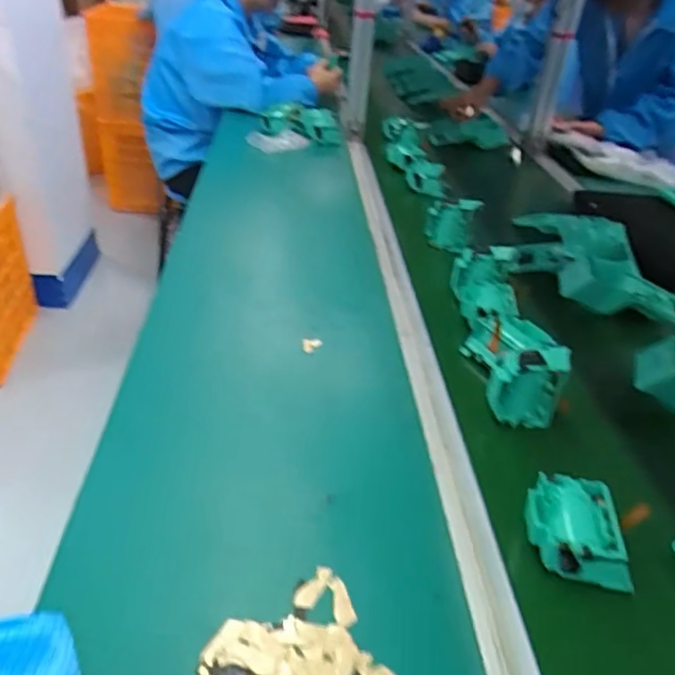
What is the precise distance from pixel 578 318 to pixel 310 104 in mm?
1014

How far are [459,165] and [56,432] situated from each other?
1.315 metres

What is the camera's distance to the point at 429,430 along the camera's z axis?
0.588m

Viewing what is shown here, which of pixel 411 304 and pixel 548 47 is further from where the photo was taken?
pixel 548 47

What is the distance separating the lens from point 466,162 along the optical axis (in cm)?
148.4

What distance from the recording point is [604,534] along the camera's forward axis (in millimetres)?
449

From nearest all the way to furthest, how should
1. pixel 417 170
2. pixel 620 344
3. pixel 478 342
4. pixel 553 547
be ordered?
1. pixel 553 547
2. pixel 478 342
3. pixel 620 344
4. pixel 417 170

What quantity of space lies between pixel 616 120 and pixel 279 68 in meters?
1.034

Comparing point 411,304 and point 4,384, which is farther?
point 4,384

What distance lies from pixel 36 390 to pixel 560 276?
1526 millimetres

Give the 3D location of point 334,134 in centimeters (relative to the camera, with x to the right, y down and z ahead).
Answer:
(-0.6, -46.1, 137.4)

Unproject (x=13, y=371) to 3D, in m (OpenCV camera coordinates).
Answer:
(-0.951, 0.101, 1.783)

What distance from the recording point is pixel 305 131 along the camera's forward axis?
1.388 m

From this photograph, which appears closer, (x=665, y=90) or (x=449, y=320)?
(x=449, y=320)

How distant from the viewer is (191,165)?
1742 mm

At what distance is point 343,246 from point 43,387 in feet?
4.019

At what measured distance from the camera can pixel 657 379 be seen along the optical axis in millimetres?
637

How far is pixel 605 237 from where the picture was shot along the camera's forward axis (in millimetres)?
948

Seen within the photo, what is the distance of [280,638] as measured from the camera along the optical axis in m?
0.396

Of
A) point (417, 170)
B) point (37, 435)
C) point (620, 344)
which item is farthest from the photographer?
point (37, 435)

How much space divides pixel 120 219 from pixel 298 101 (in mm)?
1446

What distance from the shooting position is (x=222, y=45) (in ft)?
5.084

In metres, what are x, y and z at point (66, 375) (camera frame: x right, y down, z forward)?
(-0.808, 0.114, 1.808)
